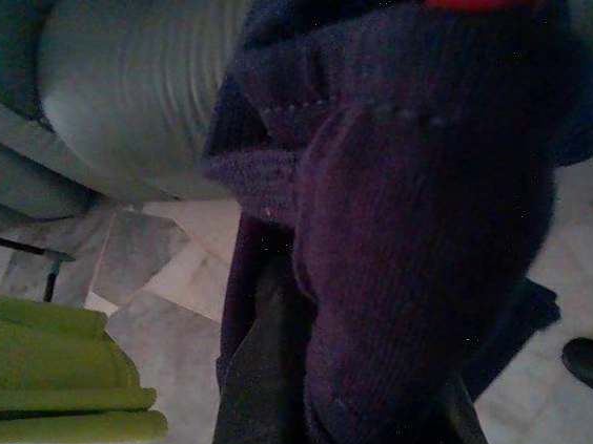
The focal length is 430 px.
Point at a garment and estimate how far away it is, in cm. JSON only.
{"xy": [443, 177], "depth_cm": 5.1}
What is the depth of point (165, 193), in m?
0.948
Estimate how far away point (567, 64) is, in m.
0.050
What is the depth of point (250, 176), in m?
0.075
